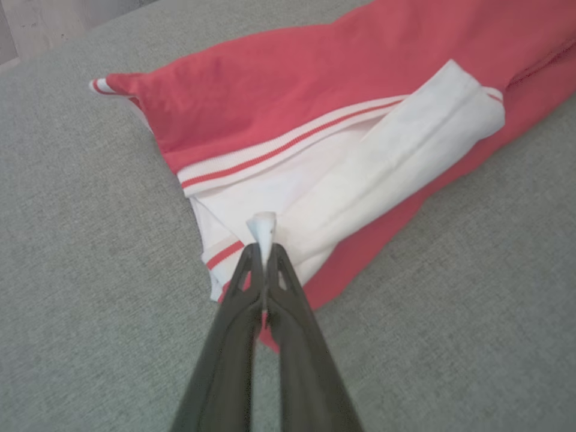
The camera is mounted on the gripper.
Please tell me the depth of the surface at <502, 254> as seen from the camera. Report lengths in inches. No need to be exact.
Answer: about 6 inches
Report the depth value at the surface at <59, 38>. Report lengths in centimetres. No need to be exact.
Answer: about 81 centimetres
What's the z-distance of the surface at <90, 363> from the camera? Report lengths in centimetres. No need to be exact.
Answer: about 12 centimetres
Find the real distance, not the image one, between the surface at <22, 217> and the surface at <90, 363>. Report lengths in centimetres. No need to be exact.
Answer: about 10 centimetres
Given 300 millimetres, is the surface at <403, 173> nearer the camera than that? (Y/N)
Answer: Y
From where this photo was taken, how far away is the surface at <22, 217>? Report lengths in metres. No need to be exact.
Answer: about 0.15 metres
